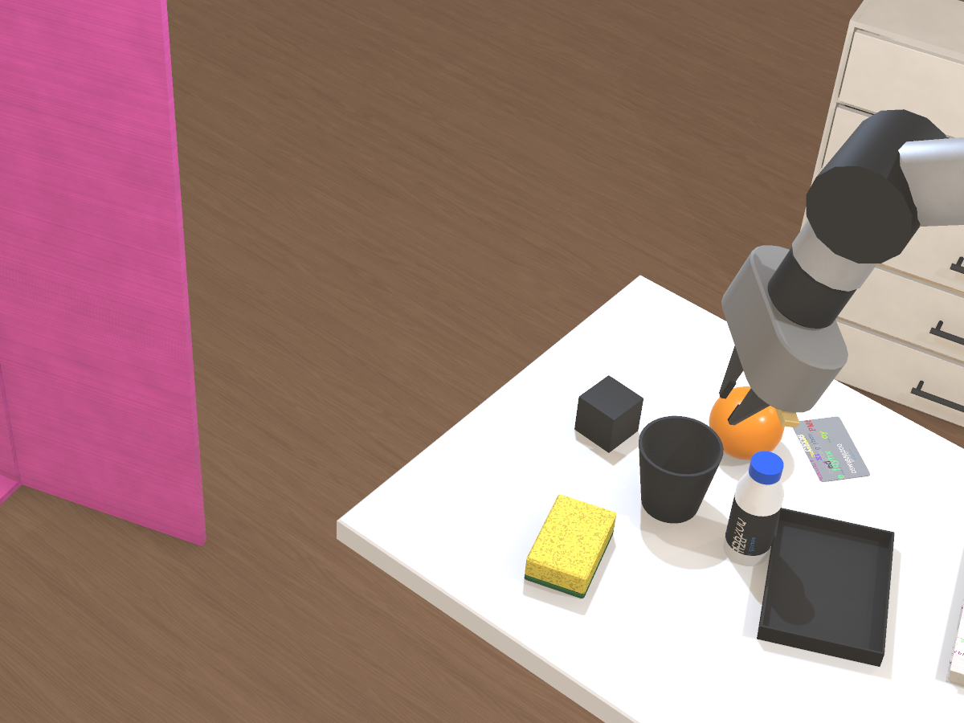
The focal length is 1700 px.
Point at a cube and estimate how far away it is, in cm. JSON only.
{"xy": [608, 414], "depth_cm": 168.1}
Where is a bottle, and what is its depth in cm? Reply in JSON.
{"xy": [755, 511], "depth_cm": 155.6}
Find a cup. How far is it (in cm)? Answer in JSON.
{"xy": [680, 455], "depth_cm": 166.0}
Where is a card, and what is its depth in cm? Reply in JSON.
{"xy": [831, 449], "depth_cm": 172.8}
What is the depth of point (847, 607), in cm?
157.2
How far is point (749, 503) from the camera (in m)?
1.554
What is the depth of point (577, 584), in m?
1.553
